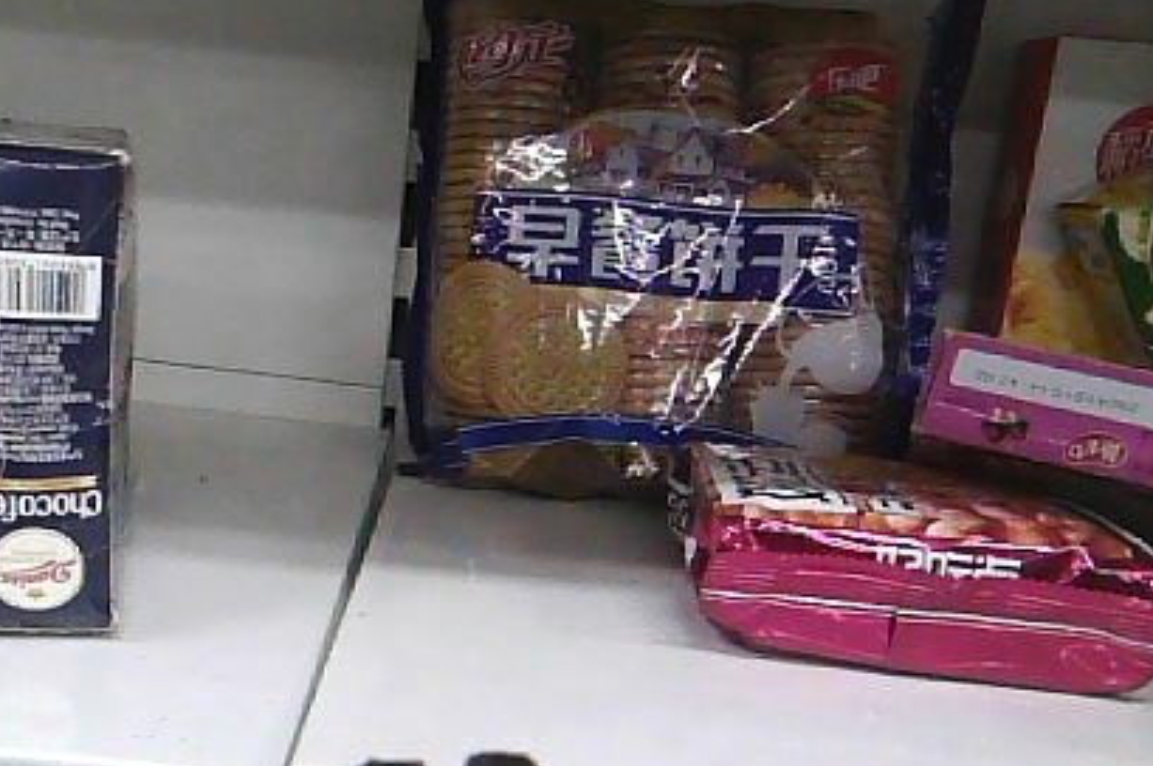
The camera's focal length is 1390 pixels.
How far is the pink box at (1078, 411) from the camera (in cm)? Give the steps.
Real size ≈ 3.2 cm
Endpoints: (1066, 467), (1089, 362)
Size in pixels = √((1089 − 1066)² + (467 − 362)²) = 107 px
Distance = focal length × real size / size in pixels = 1390 × 3.2 / 107 = 41.6 cm
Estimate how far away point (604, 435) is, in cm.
50.8
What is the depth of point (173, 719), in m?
0.32
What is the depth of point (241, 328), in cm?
61.3
